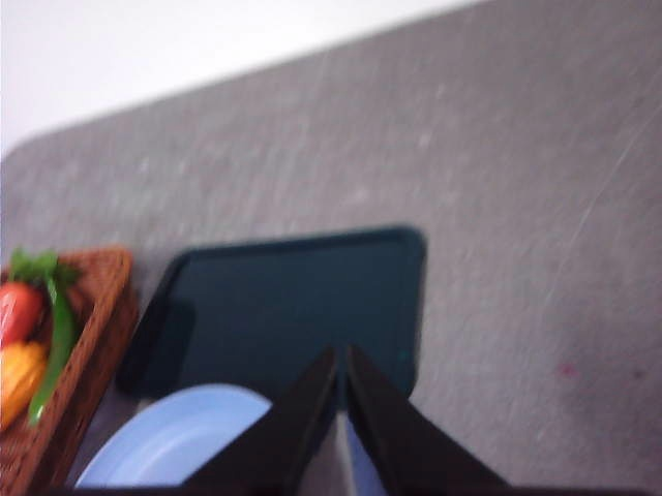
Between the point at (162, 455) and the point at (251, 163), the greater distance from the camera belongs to the point at (251, 163).
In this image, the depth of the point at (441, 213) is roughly 40.1 cm.
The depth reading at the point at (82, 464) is 37.9 cm.
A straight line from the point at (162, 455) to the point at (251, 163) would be 33.1 cm long.
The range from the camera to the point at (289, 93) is 63.4 cm.
